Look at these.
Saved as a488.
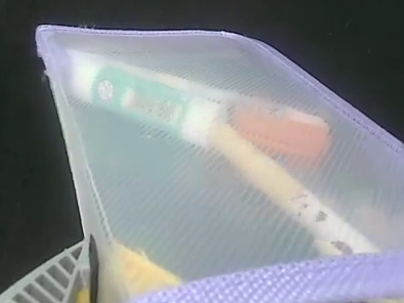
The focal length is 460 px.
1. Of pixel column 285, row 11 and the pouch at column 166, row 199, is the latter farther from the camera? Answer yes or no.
no
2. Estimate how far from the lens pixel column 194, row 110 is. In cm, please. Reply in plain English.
The range from the camera to pixel column 194, row 110 is 23.1 cm.
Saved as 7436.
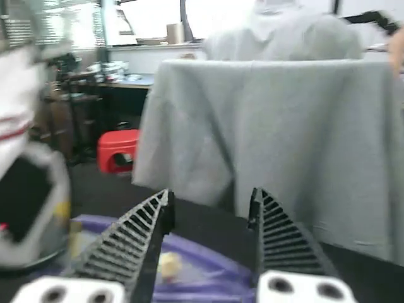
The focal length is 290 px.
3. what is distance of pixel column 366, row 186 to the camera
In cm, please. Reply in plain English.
Pixel column 366, row 186 has a depth from the camera of 47.3 cm.
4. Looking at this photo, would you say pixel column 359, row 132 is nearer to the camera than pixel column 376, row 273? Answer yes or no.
no
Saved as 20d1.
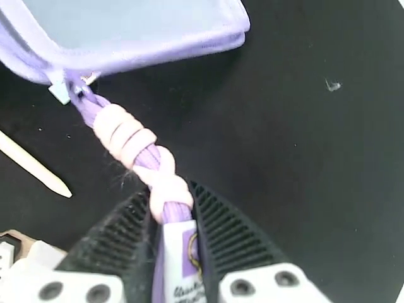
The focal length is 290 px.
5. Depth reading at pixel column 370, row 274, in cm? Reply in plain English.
From the viewpoint of this photo, pixel column 370, row 274 is 38.4 cm away.
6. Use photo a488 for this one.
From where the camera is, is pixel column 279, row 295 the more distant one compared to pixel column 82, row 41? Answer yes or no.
no
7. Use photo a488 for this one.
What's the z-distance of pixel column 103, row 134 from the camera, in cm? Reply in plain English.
The camera sees pixel column 103, row 134 at a depth of 21.1 cm.
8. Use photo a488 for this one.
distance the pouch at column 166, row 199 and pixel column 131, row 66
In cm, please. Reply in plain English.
Measured in 3D, the distance from the pouch at column 166, row 199 to pixel column 131, row 66 is 7.8 cm.
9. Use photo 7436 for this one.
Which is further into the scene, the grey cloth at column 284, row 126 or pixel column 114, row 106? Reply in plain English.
Between the grey cloth at column 284, row 126 and pixel column 114, row 106, the object deeper in the scene is pixel column 114, row 106.
